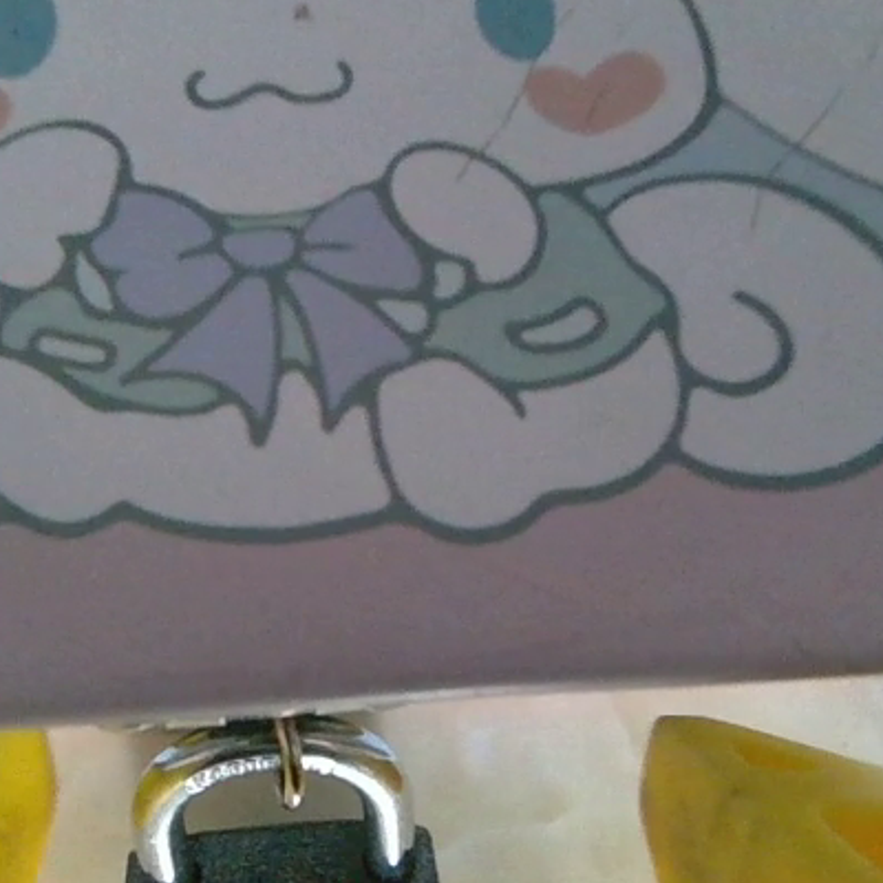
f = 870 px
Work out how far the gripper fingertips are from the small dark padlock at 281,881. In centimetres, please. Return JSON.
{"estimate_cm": 1.5}
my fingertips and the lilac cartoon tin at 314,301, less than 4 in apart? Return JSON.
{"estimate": true}
